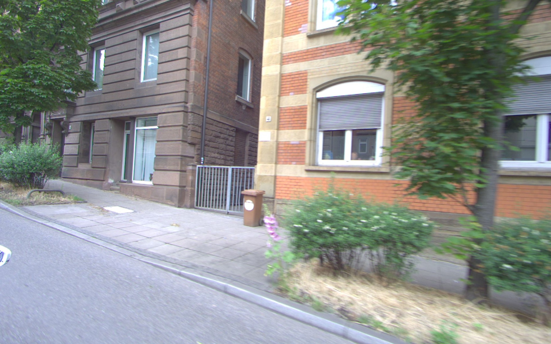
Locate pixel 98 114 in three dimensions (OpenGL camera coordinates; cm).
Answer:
(-747, 264, -1186)

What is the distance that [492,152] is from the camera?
3.30m

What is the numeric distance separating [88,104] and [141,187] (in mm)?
5187

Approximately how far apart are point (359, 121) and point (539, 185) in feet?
12.0

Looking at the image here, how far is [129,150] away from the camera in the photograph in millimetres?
12613

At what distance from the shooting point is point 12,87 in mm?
7822

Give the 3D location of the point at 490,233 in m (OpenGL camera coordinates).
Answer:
(2.46, -0.60, -3.26)

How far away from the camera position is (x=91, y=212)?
7.35m

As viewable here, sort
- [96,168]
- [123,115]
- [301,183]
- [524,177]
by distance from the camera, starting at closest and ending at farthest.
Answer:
[524,177]
[301,183]
[123,115]
[96,168]

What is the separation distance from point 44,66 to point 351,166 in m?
9.14

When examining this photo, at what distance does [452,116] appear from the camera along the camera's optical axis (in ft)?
10.4

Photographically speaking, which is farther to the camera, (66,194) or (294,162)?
(66,194)

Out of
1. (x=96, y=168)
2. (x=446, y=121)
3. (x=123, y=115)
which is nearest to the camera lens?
(x=446, y=121)

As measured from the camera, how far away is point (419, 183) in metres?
3.56

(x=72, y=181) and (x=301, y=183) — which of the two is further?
(x=72, y=181)

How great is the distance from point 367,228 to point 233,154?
883cm

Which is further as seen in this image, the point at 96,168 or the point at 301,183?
the point at 96,168

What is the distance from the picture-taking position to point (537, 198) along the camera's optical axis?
17.3 ft

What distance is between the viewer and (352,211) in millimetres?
3734

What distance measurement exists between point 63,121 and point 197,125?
8175mm

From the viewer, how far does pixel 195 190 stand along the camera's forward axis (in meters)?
9.65

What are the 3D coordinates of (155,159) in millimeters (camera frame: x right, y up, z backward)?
(-4204, 672, -9831)

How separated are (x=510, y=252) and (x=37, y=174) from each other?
33.6 ft
